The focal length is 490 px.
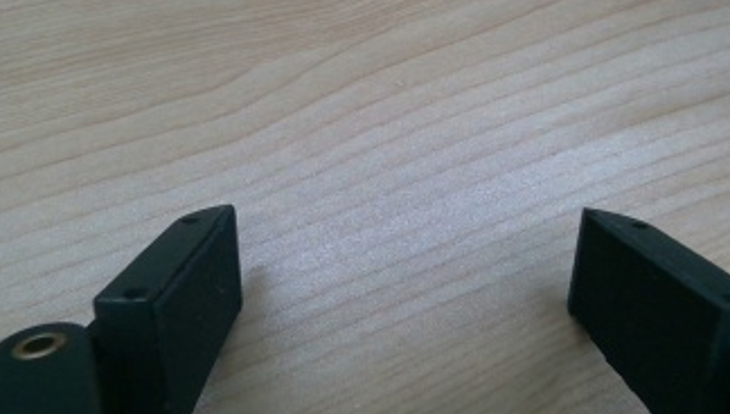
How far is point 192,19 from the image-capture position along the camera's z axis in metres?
0.143

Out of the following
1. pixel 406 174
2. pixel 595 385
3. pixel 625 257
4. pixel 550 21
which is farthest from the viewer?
pixel 550 21

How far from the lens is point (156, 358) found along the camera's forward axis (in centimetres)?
6.2

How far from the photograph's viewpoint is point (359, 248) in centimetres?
11.1

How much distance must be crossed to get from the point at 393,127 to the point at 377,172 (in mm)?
14

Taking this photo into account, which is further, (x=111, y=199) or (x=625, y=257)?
(x=111, y=199)

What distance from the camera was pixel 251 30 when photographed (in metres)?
0.141

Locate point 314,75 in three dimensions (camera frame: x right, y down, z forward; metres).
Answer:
(-0.014, -0.036, 0.134)

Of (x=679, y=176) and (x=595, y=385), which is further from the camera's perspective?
(x=679, y=176)

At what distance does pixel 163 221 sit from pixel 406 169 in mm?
59

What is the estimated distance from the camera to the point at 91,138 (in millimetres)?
124

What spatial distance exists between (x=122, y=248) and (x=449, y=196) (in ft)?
0.252

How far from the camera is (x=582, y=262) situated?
89 millimetres

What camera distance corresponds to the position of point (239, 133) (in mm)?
125

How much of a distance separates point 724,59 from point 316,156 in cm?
11.8

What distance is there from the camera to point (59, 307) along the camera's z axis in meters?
0.104

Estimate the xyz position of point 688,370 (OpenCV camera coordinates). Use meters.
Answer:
(0.044, 0.022, 0.066)

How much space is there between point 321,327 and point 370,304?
12 mm

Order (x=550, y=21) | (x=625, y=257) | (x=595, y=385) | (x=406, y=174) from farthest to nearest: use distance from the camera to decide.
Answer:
(x=550, y=21) > (x=406, y=174) > (x=595, y=385) > (x=625, y=257)

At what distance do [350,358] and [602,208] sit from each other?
0.069 m

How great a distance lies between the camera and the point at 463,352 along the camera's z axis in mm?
101

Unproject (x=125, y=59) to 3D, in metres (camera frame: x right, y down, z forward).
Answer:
(-0.067, -0.041, 0.136)
